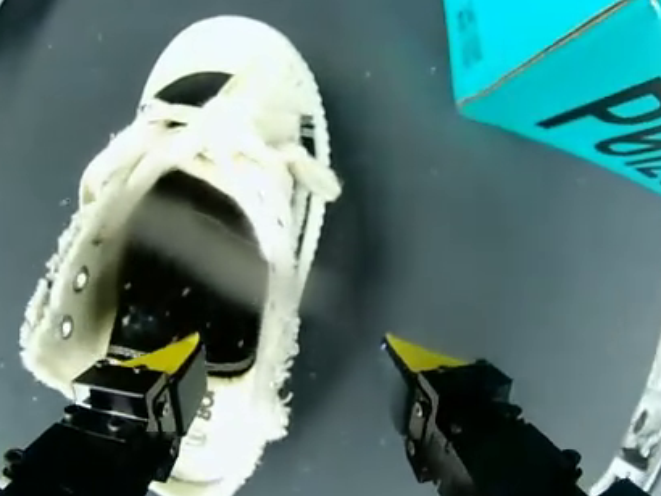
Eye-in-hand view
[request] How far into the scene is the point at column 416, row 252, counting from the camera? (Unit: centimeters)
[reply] approx. 19.9 centimeters
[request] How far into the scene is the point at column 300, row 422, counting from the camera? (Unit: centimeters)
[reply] approx. 19.3 centimeters
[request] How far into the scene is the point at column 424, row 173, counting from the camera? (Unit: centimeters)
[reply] approx. 19.8 centimeters
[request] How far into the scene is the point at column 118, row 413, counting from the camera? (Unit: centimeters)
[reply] approx. 6.3 centimeters
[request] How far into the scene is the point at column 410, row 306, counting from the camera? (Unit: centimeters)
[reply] approx. 20.0 centimeters
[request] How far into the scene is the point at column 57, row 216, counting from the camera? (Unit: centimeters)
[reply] approx. 16.2 centimeters
